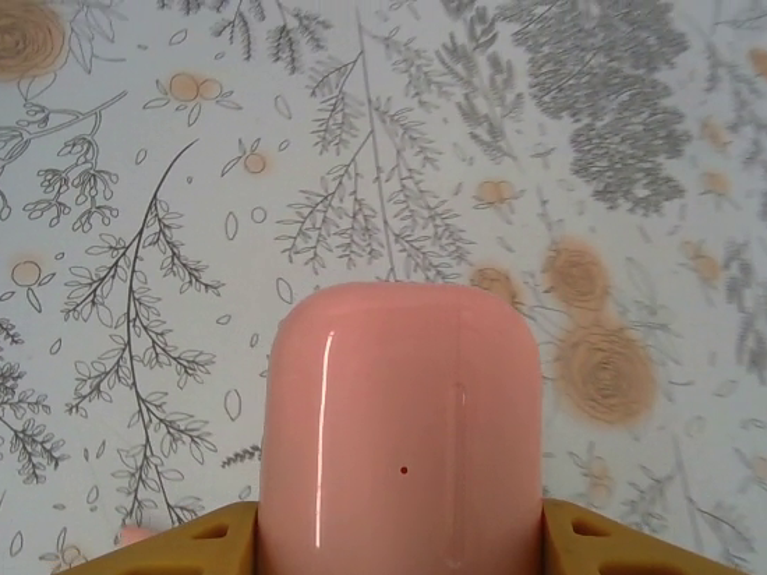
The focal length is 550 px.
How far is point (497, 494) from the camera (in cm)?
8.1
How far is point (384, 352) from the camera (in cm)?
8.3
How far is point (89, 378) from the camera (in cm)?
18.1
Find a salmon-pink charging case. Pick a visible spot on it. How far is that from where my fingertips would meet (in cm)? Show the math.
Where the fingertips would meet: pixel (399, 534), depth ≈ 9.4 cm
Salmon-pink charging case: pixel (402, 462), depth ≈ 8.0 cm
Ahead = object depth - fingertip depth = 8.0 - 9.4 = -1.4 cm
Right of the fingertips ≈ 0.0 cm
Down from the fingertips ≈ -1.5 cm
Total distance = √(ahead² + right² + down²) = √((-1.4)² + 0.0² + (-1.5)²) = 2.1 cm
